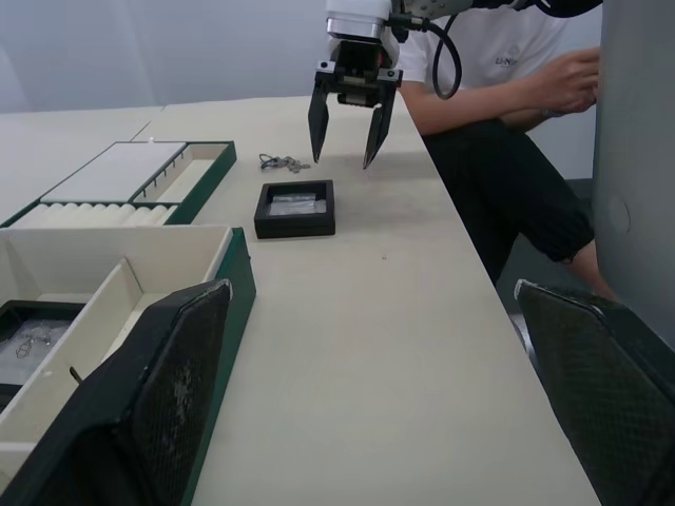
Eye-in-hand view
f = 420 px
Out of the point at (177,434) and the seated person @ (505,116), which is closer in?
The point at (177,434).
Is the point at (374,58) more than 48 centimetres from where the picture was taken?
Nope.
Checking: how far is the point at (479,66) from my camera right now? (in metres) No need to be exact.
Approx. 0.92 metres.
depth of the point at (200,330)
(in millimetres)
Approx. 78 millimetres.
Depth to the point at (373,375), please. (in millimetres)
Approx. 234 millimetres.
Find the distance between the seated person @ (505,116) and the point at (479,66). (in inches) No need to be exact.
Approx. 7 inches.
